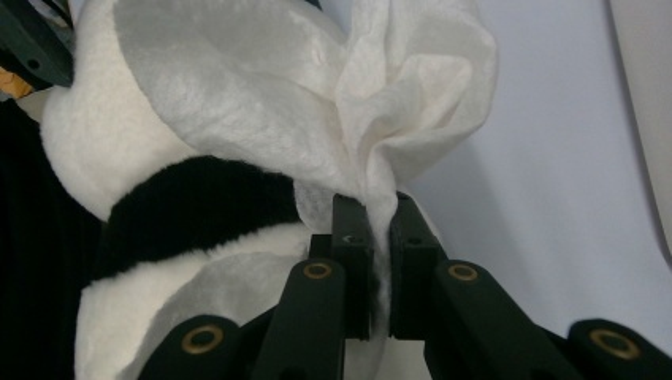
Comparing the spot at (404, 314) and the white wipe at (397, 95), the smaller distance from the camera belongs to the spot at (404, 314).
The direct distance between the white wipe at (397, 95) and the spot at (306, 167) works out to 0.03 metres.
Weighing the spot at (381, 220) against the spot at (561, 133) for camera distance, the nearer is the spot at (381, 220).
